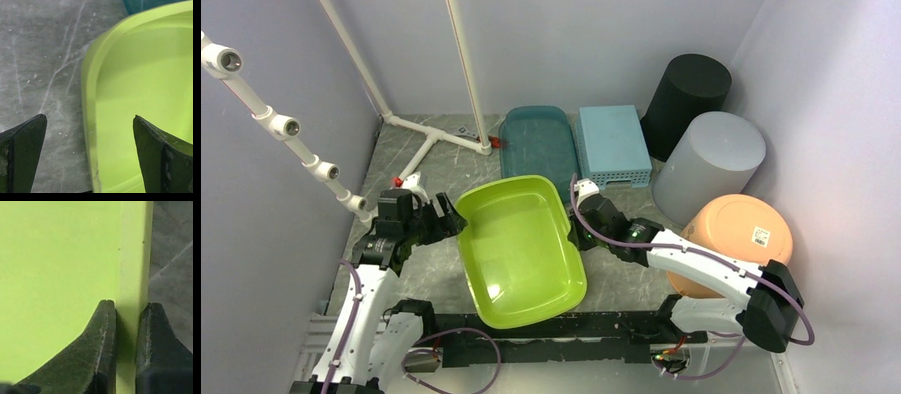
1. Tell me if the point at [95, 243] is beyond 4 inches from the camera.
yes
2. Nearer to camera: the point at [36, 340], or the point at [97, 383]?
the point at [97, 383]
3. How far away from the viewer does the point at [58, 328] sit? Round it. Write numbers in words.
ten inches
